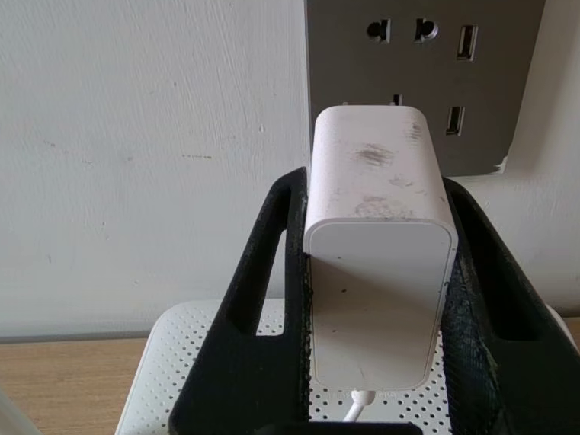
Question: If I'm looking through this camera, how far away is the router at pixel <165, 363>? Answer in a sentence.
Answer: From where the picture was taken, the router at pixel <165, 363> is about 0.229 m away.

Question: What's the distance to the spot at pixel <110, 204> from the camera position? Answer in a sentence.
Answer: Looking through the camera, the spot at pixel <110, 204> is about 0.237 m away.

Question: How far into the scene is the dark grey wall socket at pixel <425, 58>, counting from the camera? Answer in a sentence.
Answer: The dark grey wall socket at pixel <425, 58> appears at a camera distance of 0.180 m.

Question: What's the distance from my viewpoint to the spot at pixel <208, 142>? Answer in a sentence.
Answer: Looking through the camera, the spot at pixel <208, 142> is about 0.215 m away.

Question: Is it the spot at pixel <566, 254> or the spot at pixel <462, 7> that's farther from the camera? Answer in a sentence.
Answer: Out of the spot at pixel <566, 254> and the spot at pixel <462, 7>, the one further from the camera is the spot at pixel <566, 254>.

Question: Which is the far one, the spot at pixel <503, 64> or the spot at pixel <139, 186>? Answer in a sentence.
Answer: Comparing how far the spot at pixel <503, 64> and the spot at pixel <139, 186> are from the camera, the farther is the spot at pixel <139, 186>.

